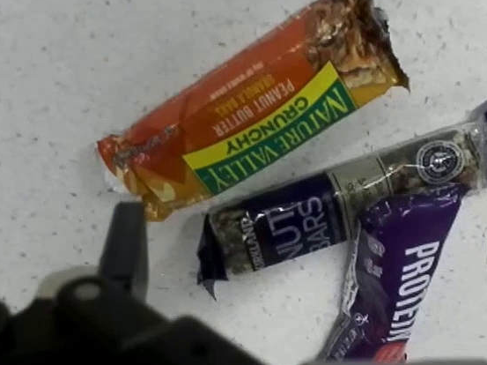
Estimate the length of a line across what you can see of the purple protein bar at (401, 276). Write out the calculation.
Physical span ≈ 3.5 cm
Opposite edges: (354, 257), (428, 287)
Span in the image = √((428 − 354)² + (287 − 257)²) = 80 px
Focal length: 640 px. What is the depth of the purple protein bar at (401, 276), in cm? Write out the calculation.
Depth = focal length × physical span ÷ span in the image = 640 × 3.5 ÷ 80 = 28.0 cm
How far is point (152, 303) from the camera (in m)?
0.312
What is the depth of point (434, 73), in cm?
27.6
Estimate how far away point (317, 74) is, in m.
0.238
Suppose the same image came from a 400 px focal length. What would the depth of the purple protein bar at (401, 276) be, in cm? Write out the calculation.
Depth = focal length × physical span ÷ span in the image = 400 × 3.5 ÷ 80 = 17.5 cm
